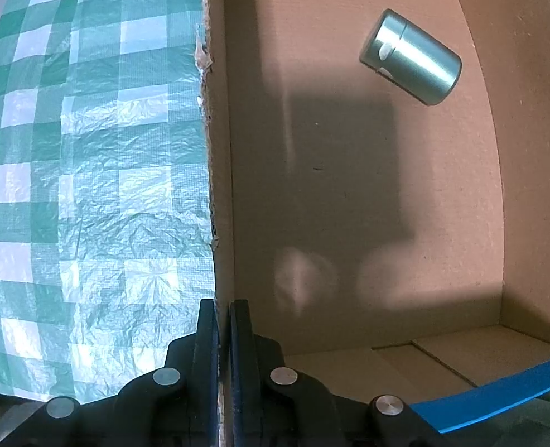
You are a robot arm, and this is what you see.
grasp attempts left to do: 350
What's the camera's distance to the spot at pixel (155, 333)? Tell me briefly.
From where the picture was taken, the spot at pixel (155, 333) is about 8 inches away.

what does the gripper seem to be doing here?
it seems to be gripping or lining up with the edge of a cardboard wall.

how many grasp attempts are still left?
350 grasp attempts

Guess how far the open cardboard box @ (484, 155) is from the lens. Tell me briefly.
The z-distance from the camera to the open cardboard box @ (484, 155) is 9 inches.

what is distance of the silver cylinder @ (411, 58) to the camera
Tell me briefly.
The depth of the silver cylinder @ (411, 58) is 7 inches.

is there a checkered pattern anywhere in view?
yes, there's a checkered covering on the left.

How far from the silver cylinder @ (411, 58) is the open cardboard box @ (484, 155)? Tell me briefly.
distance from the open cardboard box @ (484, 155) to the silver cylinder @ (411, 58) is roughly 4 inches

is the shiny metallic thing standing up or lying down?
lying on its side

